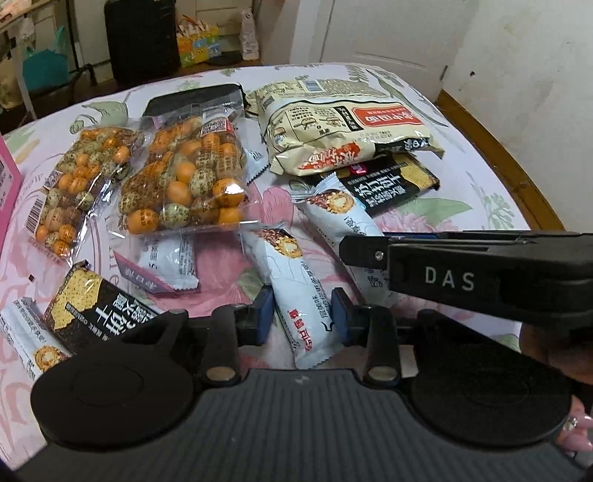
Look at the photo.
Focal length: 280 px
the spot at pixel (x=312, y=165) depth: 21.8 centimetres
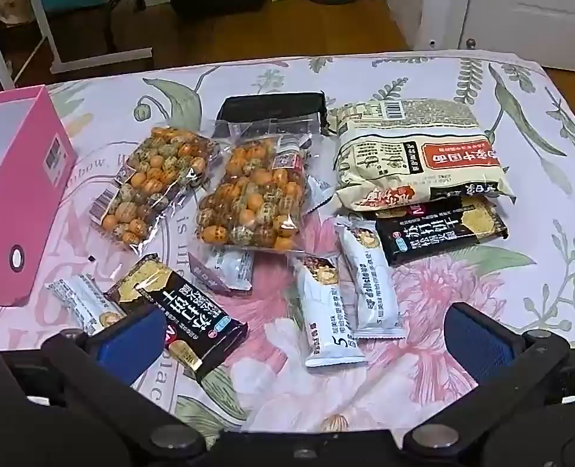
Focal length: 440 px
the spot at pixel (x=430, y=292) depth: 35.0 centimetres
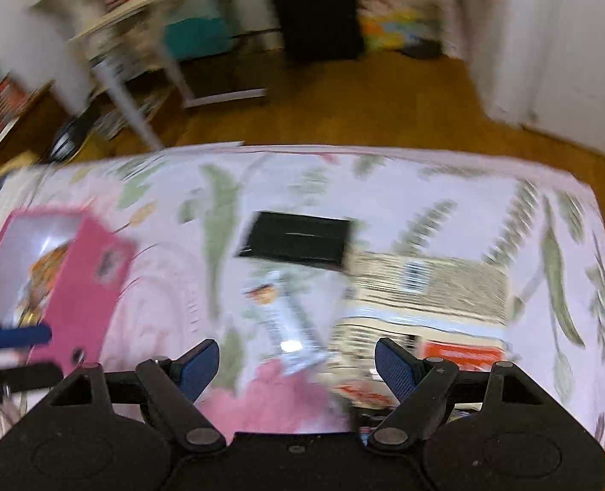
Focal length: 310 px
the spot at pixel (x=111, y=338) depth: 34.4 centimetres
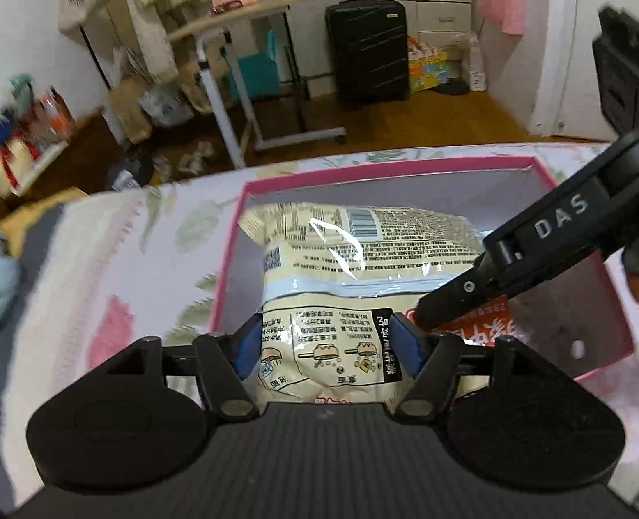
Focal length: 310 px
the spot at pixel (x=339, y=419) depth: 5.9 centimetres
